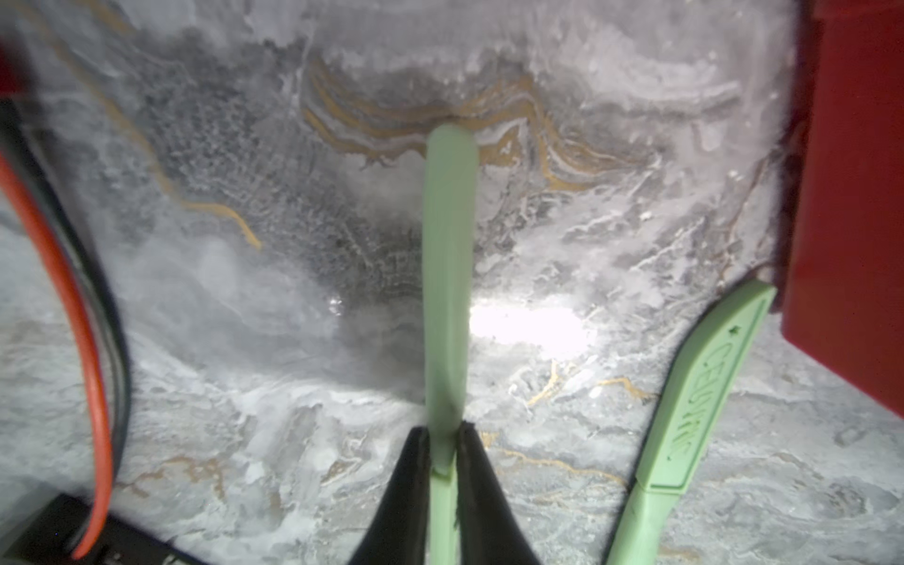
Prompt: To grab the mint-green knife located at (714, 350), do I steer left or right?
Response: right

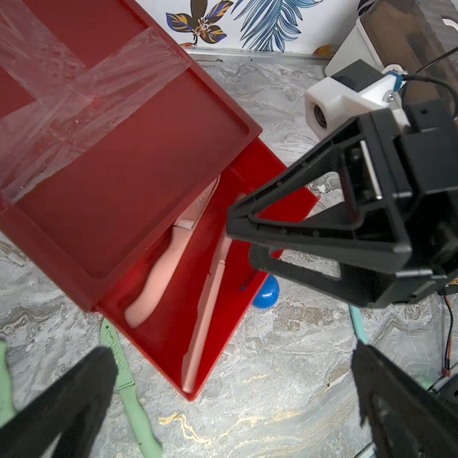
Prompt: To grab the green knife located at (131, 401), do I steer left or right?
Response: left

